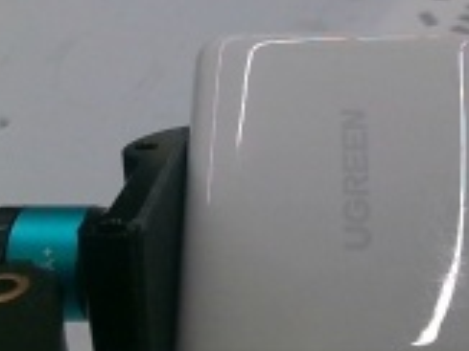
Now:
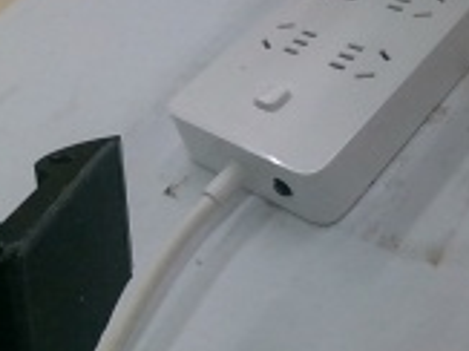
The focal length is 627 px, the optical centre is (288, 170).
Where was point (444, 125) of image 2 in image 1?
out of view
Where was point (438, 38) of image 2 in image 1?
out of view
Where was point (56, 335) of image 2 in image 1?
on the gripper
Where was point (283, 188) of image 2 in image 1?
out of view
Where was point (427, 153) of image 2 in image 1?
out of view
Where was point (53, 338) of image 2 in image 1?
on the gripper
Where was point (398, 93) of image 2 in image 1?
out of view
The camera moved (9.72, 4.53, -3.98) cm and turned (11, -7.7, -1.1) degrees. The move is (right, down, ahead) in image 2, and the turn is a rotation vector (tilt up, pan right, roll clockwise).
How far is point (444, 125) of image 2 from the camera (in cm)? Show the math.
In image 1: out of view, so can't triangulate
Depth ≈ 26.0 cm
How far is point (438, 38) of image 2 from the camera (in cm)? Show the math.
In image 1: out of view, so can't triangulate
Depth ≈ 25.2 cm
